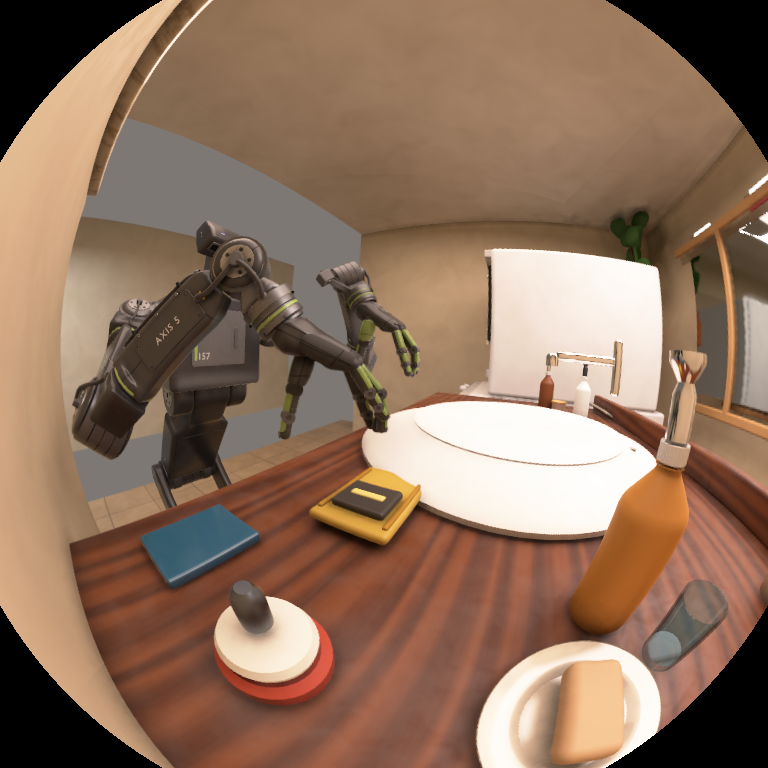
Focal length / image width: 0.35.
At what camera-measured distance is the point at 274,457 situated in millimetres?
2497

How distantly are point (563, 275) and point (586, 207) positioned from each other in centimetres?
138.0

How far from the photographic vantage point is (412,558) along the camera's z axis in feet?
0.89

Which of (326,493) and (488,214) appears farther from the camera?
(488,214)

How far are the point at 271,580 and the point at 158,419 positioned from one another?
372.6 centimetres

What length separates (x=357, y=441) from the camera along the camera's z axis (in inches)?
27.16

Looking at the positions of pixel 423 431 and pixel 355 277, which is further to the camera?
pixel 423 431

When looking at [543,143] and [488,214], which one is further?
[488,214]

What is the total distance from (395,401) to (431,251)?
1.87m

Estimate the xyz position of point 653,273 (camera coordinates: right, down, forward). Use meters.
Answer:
(1.801, -0.738, 1.015)

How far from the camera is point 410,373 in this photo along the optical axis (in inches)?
19.30

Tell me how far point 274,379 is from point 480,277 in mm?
3736

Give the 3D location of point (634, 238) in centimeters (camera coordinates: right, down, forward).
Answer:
(222.0, -128.9, 135.8)

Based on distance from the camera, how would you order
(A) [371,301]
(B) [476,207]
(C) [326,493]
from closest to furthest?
(C) [326,493]
(A) [371,301]
(B) [476,207]

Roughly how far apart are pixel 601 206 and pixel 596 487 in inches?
112.34

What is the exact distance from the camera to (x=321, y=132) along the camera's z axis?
126.4 centimetres

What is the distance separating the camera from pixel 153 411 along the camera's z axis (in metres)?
2.54

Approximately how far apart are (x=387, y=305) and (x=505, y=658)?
328.5 centimetres

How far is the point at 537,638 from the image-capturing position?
133mm

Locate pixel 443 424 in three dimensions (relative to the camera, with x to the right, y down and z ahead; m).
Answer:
(0.144, 0.098, 0.633)

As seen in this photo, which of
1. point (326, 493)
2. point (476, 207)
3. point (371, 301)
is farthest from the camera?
point (476, 207)

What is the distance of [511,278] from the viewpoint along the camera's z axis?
150.3 centimetres

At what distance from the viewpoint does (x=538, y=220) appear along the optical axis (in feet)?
7.33
